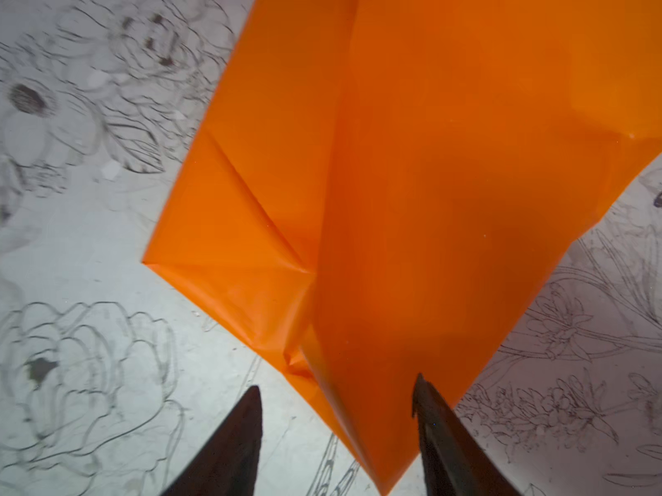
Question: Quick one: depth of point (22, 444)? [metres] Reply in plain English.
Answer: Looking through the camera, point (22, 444) is about 0.163m away.

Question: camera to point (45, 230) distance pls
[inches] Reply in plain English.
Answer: Point (45, 230) is at a depth of 6.8in.

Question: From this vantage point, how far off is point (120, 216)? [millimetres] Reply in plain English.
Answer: Point (120, 216) is at a depth of 175mm.

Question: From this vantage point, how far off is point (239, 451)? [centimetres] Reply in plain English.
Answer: From where the picture was taken, point (239, 451) is about 7.4cm away.

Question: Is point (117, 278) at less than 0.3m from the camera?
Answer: Yes

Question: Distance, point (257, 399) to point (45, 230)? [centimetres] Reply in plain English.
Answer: distance from point (257, 399) to point (45, 230) is roughly 17.8cm

